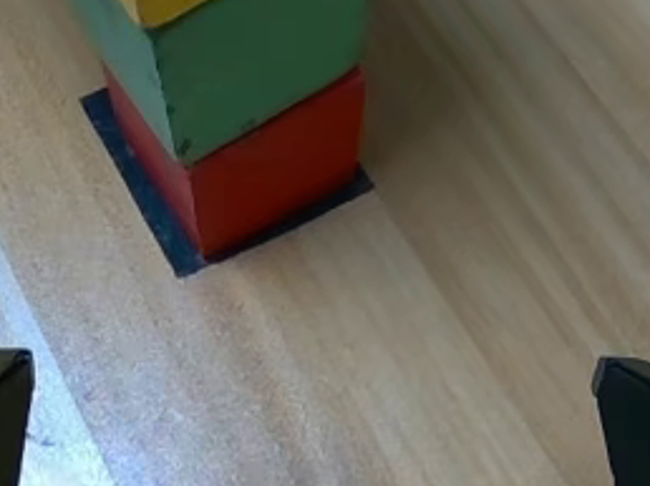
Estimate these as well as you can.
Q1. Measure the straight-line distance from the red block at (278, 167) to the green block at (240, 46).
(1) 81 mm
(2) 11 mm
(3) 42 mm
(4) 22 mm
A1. 3

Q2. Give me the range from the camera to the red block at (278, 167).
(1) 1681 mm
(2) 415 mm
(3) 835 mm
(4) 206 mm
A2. 4

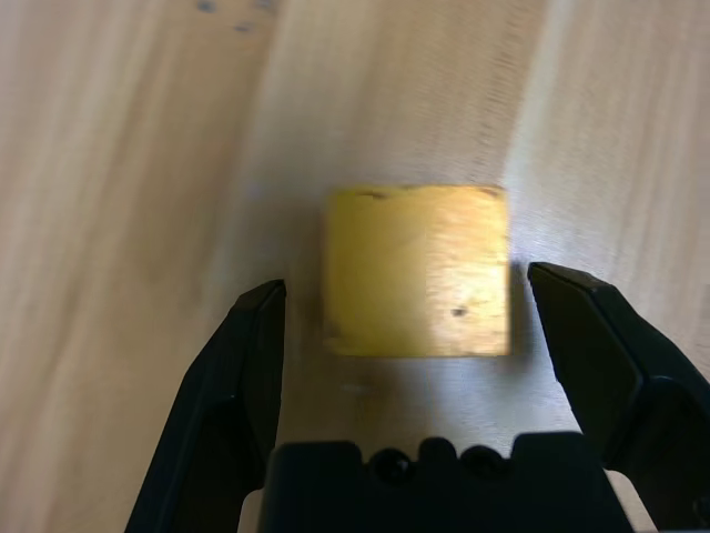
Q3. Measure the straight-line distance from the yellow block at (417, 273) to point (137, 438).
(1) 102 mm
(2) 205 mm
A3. 1

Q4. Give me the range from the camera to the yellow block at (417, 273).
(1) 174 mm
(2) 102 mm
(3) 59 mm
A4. 2

